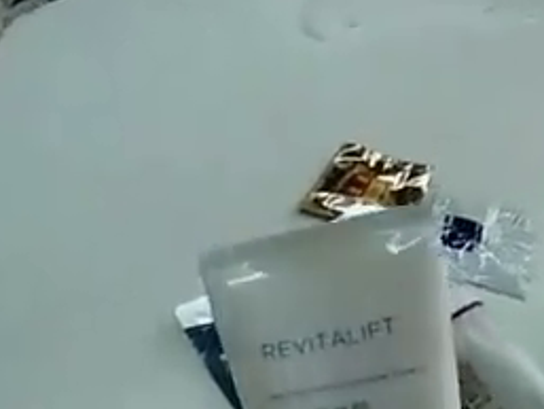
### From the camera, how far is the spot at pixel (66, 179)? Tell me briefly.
33.0 cm from the camera.

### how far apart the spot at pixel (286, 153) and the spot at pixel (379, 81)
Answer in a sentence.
I'd say 11.8 cm.

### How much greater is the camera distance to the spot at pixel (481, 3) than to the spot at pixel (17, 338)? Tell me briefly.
Looks like 27.3 cm.

